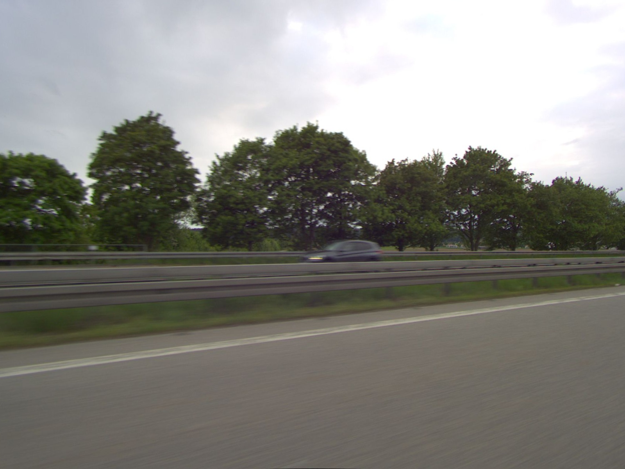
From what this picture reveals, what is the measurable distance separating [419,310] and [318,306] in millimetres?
2154

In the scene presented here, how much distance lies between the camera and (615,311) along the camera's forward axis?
848 cm

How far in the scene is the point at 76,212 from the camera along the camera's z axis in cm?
3564

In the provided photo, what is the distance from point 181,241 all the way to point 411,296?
6617 cm

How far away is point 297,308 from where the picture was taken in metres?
7.61

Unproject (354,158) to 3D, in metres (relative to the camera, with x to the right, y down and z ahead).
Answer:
(3.32, -5.70, 30.02)

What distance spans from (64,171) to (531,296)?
38486 millimetres

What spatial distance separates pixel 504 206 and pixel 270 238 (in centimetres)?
2462

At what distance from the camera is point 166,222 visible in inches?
1003

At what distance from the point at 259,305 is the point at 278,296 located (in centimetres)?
63

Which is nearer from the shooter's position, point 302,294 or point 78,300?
point 78,300

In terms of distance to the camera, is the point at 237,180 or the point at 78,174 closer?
the point at 237,180

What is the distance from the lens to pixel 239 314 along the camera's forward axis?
23.2 ft

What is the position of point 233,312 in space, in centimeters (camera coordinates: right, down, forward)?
(-145, 138, 708)

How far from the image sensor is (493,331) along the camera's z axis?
6.41 m

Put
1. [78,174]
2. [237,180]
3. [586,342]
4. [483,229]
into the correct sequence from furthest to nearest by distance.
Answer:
[483,229], [78,174], [237,180], [586,342]

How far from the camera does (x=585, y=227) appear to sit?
156 feet

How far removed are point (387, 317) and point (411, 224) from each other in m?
28.1

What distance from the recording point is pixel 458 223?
43493 millimetres

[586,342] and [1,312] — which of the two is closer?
[1,312]

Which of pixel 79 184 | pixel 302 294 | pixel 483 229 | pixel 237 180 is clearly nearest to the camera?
pixel 302 294

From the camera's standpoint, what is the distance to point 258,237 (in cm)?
2807

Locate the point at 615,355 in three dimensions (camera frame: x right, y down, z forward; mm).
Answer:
(4108, 1572, 5158)
